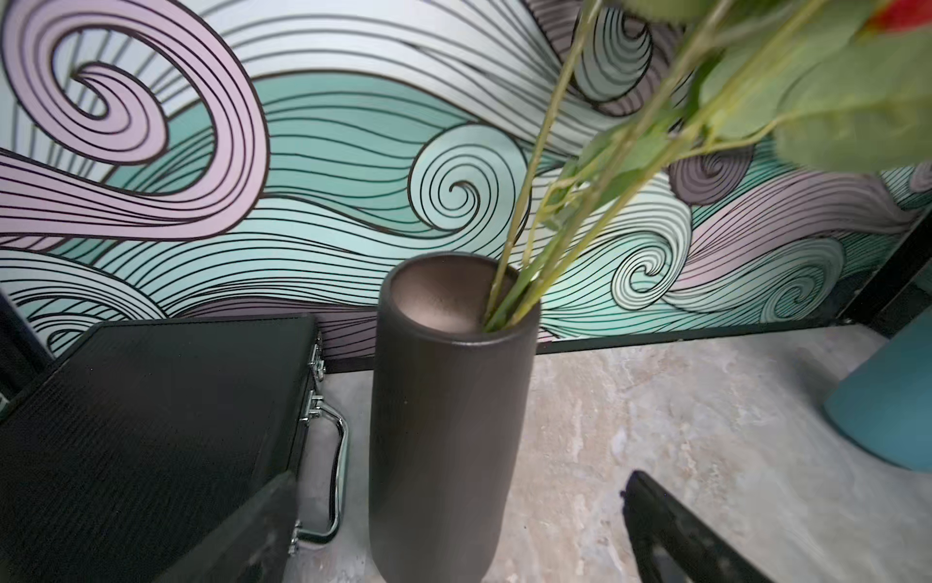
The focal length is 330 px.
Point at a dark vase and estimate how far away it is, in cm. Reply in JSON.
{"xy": [451, 379], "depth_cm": 13.3}
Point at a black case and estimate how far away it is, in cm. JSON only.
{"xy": [157, 426], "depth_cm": 25.0}
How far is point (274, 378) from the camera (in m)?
0.293
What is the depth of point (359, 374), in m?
0.386
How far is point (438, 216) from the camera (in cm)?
35.6
